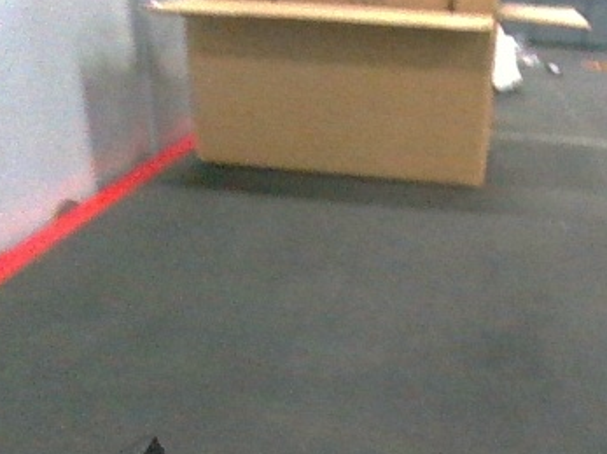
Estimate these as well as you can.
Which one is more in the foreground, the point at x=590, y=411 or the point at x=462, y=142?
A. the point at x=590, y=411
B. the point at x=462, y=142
A.
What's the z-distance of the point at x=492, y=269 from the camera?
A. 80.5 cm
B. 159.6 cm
A.
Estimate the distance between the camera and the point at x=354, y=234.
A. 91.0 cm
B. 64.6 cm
A.
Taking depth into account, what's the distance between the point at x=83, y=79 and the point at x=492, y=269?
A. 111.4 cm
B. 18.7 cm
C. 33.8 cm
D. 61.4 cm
D.
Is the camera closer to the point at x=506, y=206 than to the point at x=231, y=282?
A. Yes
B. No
B.
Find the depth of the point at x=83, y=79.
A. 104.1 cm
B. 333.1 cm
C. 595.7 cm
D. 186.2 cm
A.
